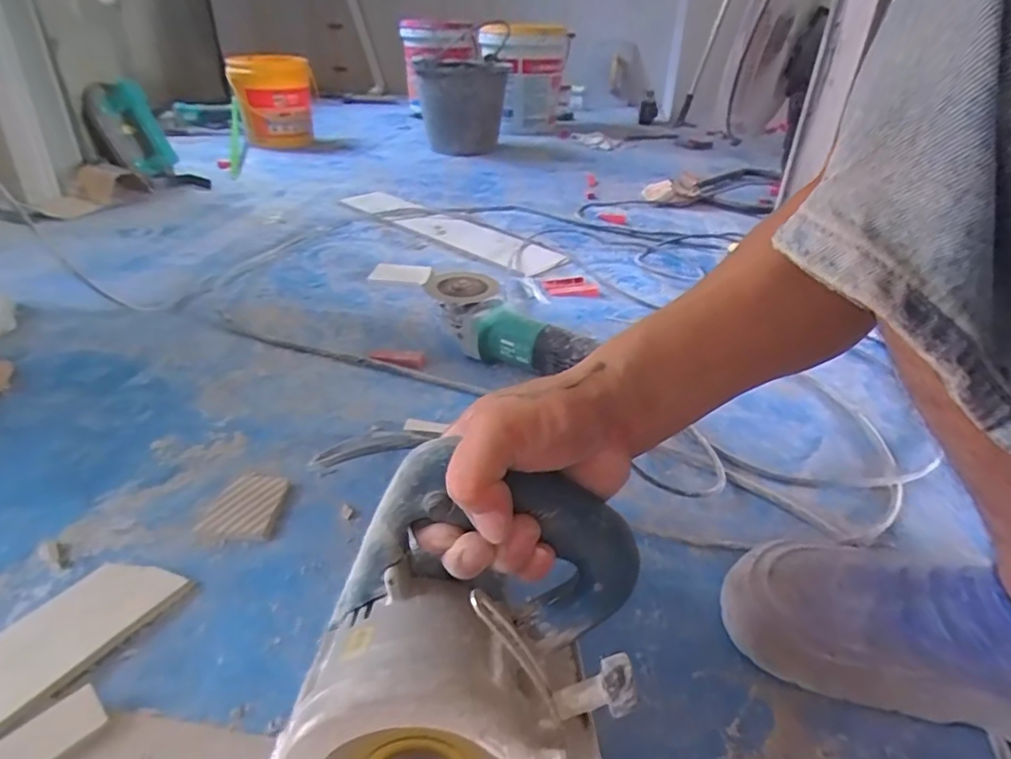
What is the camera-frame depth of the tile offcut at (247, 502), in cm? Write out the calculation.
Opposite edges: (195, 532), (288, 480)
Real size across the view ~ 9.8 cm
Size in pixels = sqrt((288 - 195)**2 + (532 - 480)**2) = 107 px
Focal length ~ 570 px
Depth = focal length * real size / size in pixels = 570 * 9.8 / 107 = 52.2 cm
